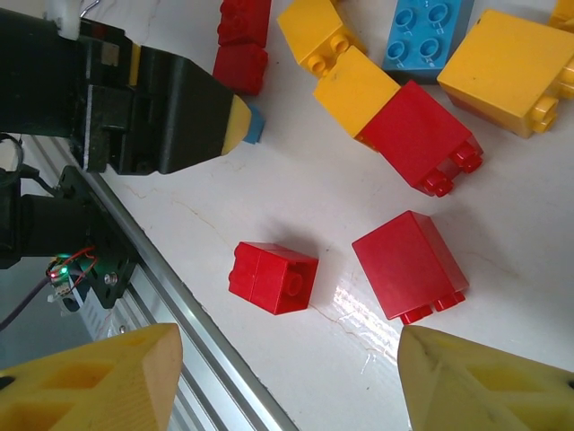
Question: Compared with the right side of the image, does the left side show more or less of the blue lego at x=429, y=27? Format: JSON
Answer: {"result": "less"}

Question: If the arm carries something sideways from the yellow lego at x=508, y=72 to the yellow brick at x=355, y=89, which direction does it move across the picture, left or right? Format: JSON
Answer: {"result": "left"}

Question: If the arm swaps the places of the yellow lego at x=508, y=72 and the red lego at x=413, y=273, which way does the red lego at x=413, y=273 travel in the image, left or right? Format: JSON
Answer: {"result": "right"}

